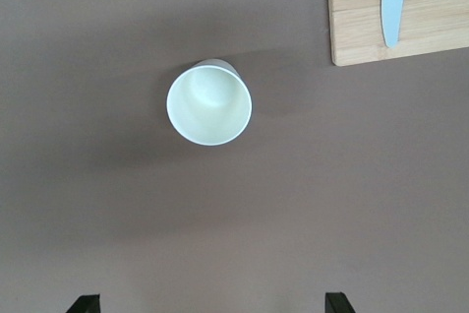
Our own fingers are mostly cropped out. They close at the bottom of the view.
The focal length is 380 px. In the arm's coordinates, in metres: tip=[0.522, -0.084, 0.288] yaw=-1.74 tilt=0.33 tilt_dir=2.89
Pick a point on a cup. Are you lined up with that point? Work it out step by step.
Cup: pixel (208, 100)
Where the gripper would land: (231, 115)
Offset right in the picture ≈ -0.026 m
Offset up in the picture ≈ 0.005 m
Picture right, in the arm's axes = (cos(yaw), sin(yaw)) = (cos(-1.74), sin(-1.74)) = (-0.168, -0.986)
Picture up, in the arm's axes = (-sin(yaw), cos(yaw)) = (0.986, -0.168)
Move = offset right · picture right + offset up · picture up = -0.026 · (-0.168, -0.986) + 0.005 · (0.986, -0.168) = (0.009, 0.025) m
Goal = tip + move = (0.522, -0.084) + (0.009, 0.025) = (0.531, -0.059) m
Length of the move = √(0.009² + 0.025²) = 0.027 m
Lined up (within 0.02 m)? 0.027 ≥ 0.02, so no
